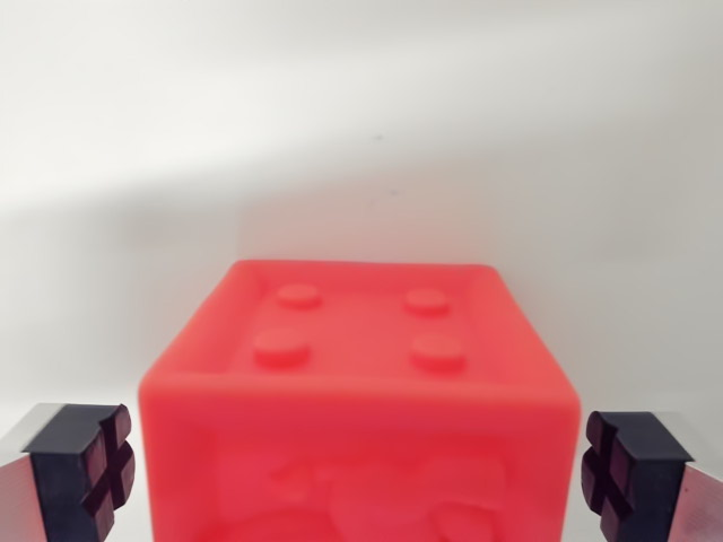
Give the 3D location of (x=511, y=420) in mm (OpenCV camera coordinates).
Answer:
(18, 19, 73)

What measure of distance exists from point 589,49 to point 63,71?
99 millimetres

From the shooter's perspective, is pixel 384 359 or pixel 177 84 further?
pixel 177 84

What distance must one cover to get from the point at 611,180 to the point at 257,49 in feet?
0.240

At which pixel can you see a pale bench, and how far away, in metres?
(362, 137), 0.112 metres

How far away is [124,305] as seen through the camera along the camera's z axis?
0.122 meters

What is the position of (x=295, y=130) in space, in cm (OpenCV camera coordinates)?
(-1.5, -2.8, 11.1)

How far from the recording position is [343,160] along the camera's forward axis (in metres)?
0.113

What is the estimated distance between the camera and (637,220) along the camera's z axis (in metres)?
0.116

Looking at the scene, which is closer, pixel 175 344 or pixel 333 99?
pixel 175 344

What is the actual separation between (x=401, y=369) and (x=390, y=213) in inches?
1.77

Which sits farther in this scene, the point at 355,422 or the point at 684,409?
the point at 684,409

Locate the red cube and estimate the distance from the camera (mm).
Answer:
[359, 407], 73 mm

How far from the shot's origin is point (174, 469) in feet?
0.239

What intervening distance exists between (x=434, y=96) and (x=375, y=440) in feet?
0.219

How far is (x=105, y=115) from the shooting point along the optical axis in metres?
0.111

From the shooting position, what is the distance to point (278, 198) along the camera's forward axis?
4.53 inches

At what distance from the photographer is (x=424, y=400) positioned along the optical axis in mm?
73

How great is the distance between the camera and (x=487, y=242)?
11.8cm
